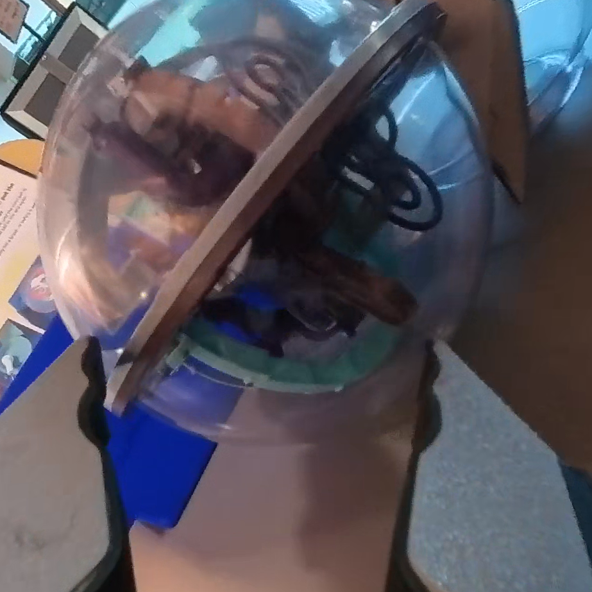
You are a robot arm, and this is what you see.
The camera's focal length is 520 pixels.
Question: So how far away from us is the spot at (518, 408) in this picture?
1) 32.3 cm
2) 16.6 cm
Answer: 2) 16.6 cm

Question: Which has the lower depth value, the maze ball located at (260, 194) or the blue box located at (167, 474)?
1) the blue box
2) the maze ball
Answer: 2) the maze ball

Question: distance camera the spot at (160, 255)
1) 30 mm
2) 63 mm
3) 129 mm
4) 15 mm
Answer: 3) 129 mm

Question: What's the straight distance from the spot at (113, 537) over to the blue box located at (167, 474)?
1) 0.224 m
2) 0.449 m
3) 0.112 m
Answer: 1) 0.224 m

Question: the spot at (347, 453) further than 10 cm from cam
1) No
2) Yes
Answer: 2) Yes

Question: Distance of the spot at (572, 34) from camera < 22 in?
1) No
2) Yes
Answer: 2) Yes

